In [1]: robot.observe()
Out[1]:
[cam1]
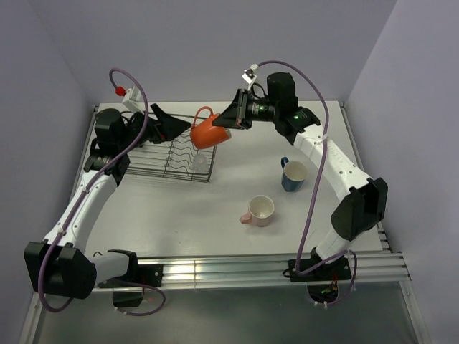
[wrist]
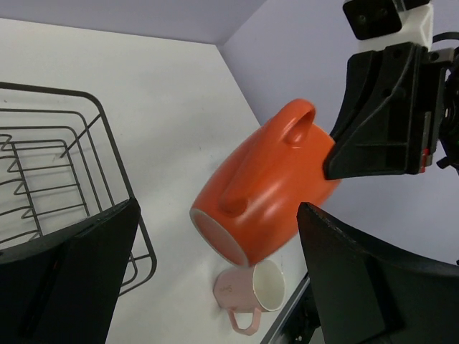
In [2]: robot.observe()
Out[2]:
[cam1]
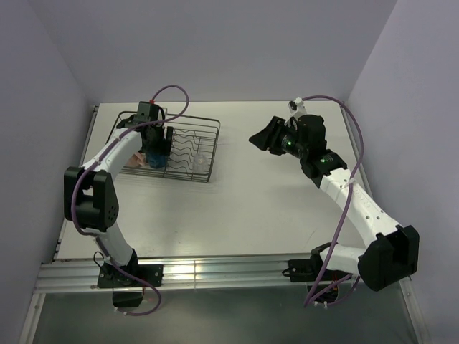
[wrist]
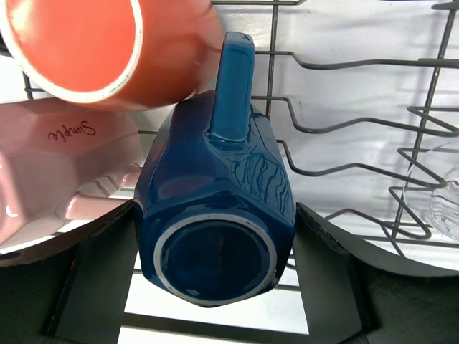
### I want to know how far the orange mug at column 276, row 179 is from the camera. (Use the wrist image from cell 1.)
18.1 cm

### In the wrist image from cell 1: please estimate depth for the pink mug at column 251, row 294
43.0 cm

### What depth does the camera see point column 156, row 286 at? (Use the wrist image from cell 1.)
44.0 cm

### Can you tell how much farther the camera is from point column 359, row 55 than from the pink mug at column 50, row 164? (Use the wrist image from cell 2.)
6.8 cm

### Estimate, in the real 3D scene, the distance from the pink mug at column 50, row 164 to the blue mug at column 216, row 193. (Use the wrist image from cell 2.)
9.4 cm

